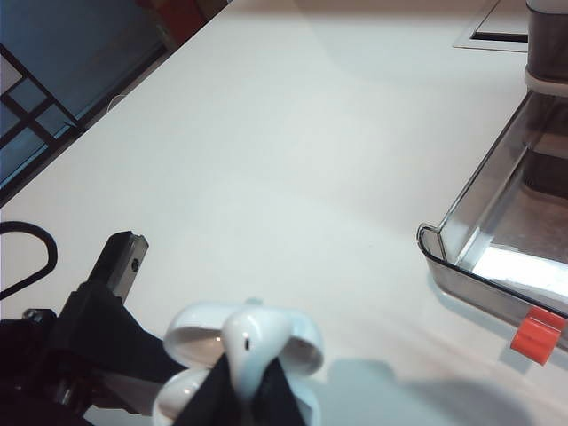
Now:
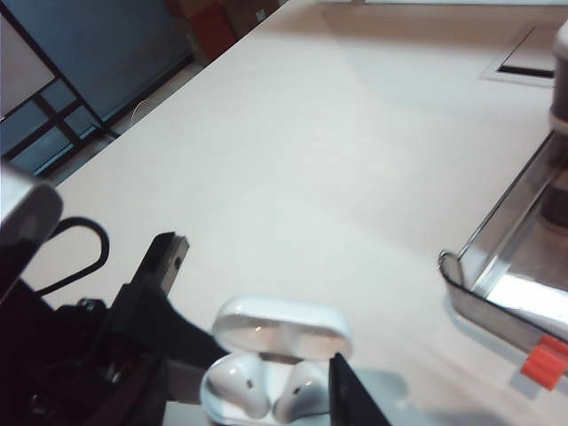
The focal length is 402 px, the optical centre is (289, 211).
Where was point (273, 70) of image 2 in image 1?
[243, 52]
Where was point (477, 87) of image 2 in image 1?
[451, 56]
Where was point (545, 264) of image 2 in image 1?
[530, 232]
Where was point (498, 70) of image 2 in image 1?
[471, 38]
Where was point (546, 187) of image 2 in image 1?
[526, 152]
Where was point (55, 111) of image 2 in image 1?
[26, 111]
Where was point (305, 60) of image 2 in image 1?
[275, 40]
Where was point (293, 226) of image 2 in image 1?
[270, 212]
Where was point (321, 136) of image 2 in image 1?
[295, 117]
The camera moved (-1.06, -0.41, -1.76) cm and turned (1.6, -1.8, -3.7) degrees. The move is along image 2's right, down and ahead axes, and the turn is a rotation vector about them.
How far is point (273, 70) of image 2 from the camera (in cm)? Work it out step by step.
Same point in image 1: (243, 52)
Lens distortion: small
Corrected for the turn = (243, 52) rotated by (-1.6, 1.8, 3.7) degrees = (266, 63)
Disparity in x = 266 - 273 = -7 px, too small to triangulate
Depth by eye: about 67.3 cm
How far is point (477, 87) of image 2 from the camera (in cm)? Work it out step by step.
Same point in image 1: (451, 56)
Lens distortion: small
Corrected for the turn = (451, 56) rotated by (-1.6, 1.8, 3.7) degrees = (474, 78)
Disparity in y = 78 - 87 = -9 px, too small to triangulate
Depth by eye: about 46.0 cm
